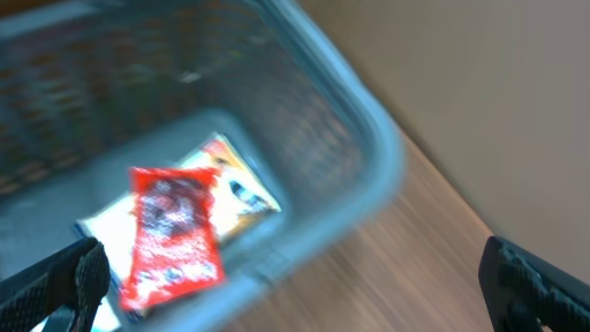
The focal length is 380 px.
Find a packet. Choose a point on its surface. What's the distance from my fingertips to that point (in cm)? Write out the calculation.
Where the fingertips would meet: pixel (290, 257), depth ≈ 9.5 cm
Packet: pixel (176, 269), depth ≈ 42.6 cm
Forward = object depth - fingertip depth = 42.6 - 9.5 = 33.1 cm
Right of the fingertips ≈ -13.4 cm
Down from the fingertips ≈ 13.1 cm
Distance = sqrt(forward^2 + right^2 + down^2) = sqrt(33.1^2 + (-13.4)^2 + 13.1^2) = 38.0 cm
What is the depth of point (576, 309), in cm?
6.4
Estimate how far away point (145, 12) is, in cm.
37.4
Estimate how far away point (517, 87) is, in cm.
48.8
